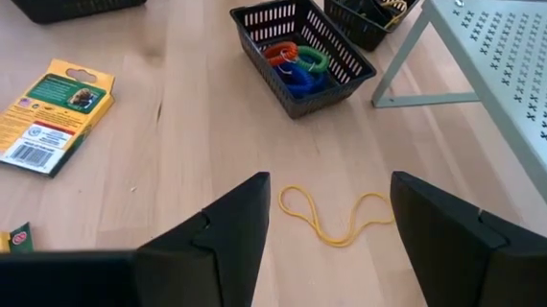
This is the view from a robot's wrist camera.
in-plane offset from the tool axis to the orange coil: Left by 39 mm; up by 13 mm
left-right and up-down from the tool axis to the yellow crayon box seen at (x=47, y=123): Left by 252 mm; down by 39 mm
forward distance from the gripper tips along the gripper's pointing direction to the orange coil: 285 mm
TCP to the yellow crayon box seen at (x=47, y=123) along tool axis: 178 mm
